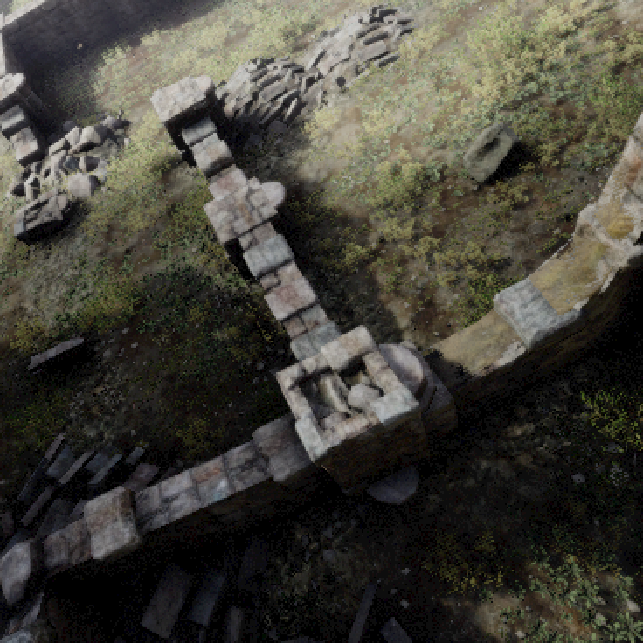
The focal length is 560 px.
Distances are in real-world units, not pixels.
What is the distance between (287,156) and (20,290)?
25.5 ft

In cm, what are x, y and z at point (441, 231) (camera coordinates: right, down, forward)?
(221, -178, 1120)

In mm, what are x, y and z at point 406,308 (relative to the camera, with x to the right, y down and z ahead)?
(1449, -283, 10591)

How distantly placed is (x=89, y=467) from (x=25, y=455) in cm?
184

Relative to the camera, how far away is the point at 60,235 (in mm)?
14295

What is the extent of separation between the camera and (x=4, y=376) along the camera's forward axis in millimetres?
11879

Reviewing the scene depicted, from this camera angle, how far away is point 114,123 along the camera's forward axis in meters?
16.4

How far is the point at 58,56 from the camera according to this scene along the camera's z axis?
20092 millimetres

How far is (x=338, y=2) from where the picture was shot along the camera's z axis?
17340 mm

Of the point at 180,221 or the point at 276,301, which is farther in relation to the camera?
the point at 180,221

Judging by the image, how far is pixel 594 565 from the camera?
7.89 meters

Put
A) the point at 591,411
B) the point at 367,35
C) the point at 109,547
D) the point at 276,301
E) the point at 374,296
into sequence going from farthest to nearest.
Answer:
the point at 367,35 > the point at 374,296 > the point at 276,301 > the point at 591,411 > the point at 109,547

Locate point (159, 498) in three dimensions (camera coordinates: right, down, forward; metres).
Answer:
(-2.25, 2.41, 7.62)

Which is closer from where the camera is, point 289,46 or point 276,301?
point 276,301

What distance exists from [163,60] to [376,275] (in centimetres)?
1284

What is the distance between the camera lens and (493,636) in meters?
7.73

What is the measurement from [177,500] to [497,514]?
4.39 m

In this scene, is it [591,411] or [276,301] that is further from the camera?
[276,301]

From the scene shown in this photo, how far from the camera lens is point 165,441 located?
10402mm

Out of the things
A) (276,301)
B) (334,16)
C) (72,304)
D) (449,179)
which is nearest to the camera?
(276,301)

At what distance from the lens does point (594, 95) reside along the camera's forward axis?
1145cm

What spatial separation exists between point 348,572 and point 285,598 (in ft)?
3.32

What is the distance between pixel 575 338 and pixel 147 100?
48.3 ft
